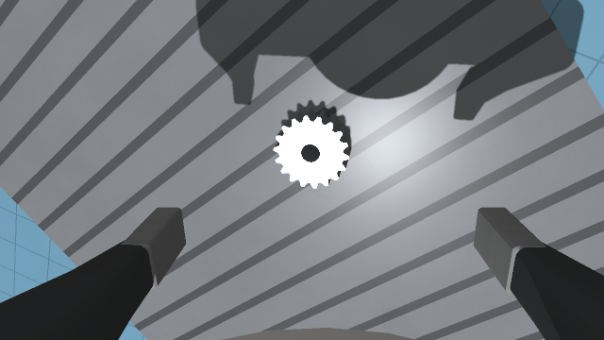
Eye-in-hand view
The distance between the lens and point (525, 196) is 170 mm.
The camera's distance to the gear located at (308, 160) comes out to 174 mm.
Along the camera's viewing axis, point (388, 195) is 183 mm out.
